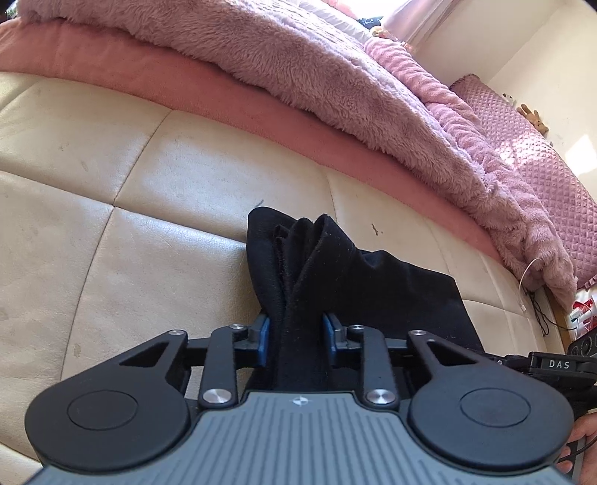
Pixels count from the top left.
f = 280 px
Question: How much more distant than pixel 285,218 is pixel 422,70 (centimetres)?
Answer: 103.5 centimetres

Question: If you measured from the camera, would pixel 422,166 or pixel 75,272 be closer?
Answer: pixel 75,272

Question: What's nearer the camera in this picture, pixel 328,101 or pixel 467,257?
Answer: pixel 328,101

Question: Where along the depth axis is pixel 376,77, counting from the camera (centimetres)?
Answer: 40.5 centimetres

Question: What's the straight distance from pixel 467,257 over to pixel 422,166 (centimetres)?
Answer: 18.9 centimetres

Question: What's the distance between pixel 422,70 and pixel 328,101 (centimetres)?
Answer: 139.8 centimetres

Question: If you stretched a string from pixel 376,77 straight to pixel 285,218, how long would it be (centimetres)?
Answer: 37.0 centimetres

